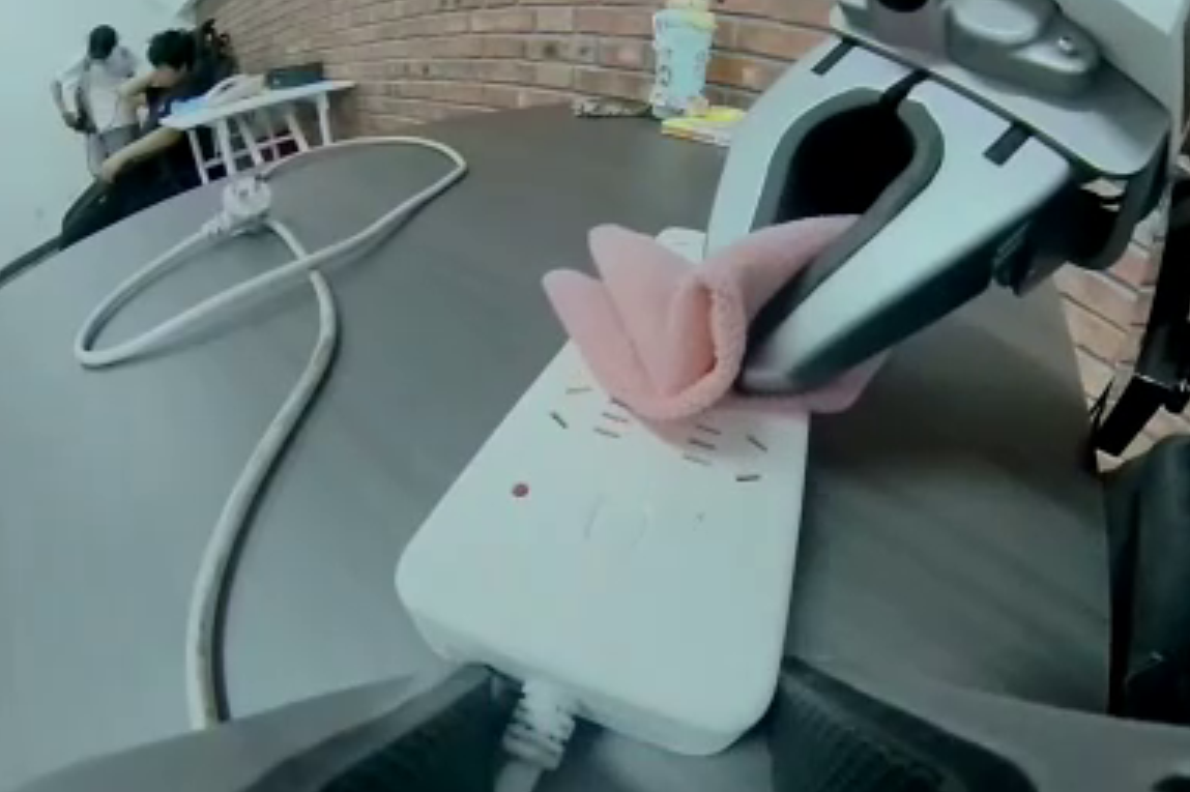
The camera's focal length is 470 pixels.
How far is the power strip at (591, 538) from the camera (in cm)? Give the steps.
Physical size ≈ 8.3 cm
Opposite edges: (446, 494), (788, 598)
Size in pixels = √((788 - 446)² + (598 - 494)²) = 357 px
Distance from the camera = focal length · physical size / size in pixels = 470 · 8.3 / 357 = 10.9 cm
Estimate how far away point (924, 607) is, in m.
0.126
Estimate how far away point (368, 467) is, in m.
0.148
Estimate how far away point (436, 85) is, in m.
1.097
